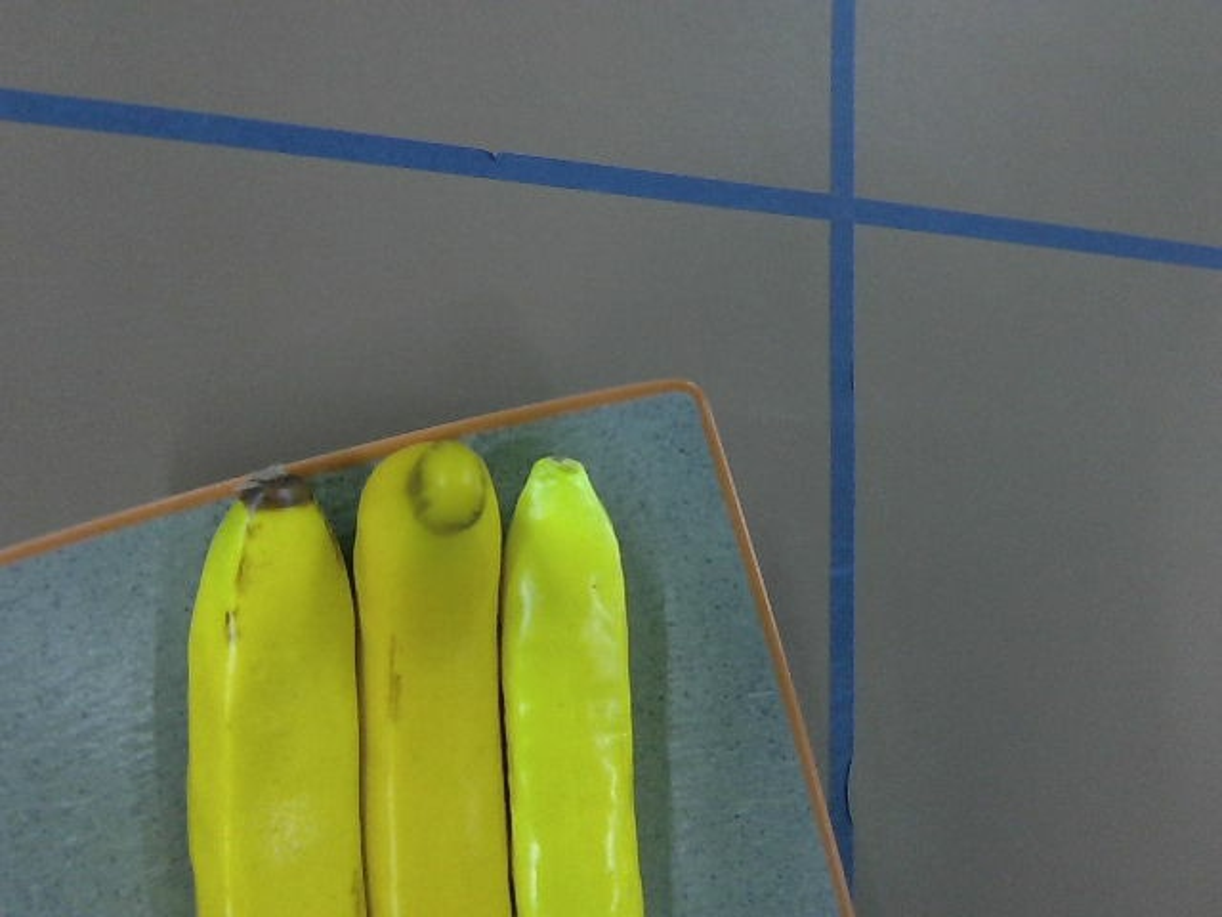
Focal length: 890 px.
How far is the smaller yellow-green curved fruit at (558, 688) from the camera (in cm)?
23.7
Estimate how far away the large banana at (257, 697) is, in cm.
20.4
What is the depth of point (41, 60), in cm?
28.0
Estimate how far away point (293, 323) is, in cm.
29.3
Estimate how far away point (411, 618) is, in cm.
21.9
